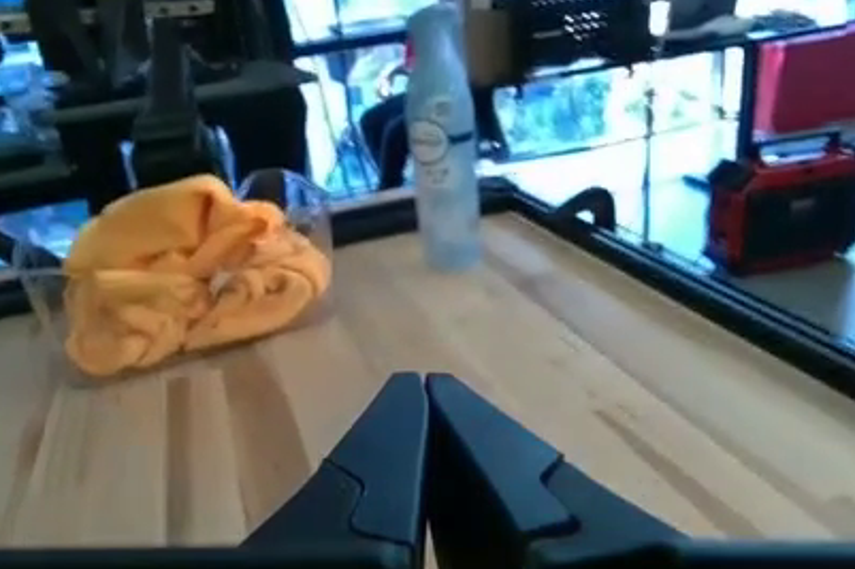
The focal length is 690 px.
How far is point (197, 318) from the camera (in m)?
0.545
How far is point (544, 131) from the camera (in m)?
3.977
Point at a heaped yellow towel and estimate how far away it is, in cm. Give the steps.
Position in the image: (269, 293)
Edge pixels: (211, 346), (312, 245)
Apparent size = √((312 - 211)² + (346 - 245)²) = 143 px
Actual size ≈ 11.4 cm
Depth = focal length · actual size / apparent size = 690 · 11.4 / 143 = 55.0 cm
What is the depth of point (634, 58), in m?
2.592
